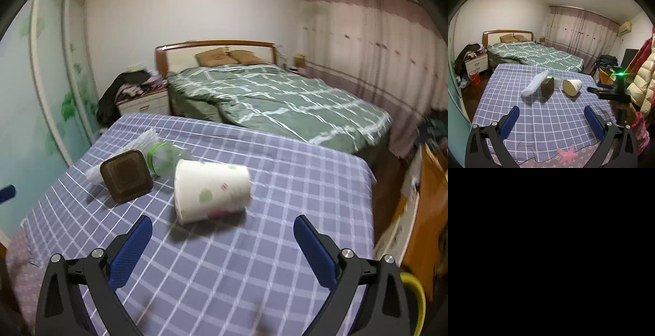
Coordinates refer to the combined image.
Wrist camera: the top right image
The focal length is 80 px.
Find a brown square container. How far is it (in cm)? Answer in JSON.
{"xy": [547, 88], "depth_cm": 27.9}
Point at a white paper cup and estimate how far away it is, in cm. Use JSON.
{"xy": [572, 87], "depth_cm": 32.0}
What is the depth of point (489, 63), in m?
1.320
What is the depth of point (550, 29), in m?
2.735
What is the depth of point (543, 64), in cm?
100.8
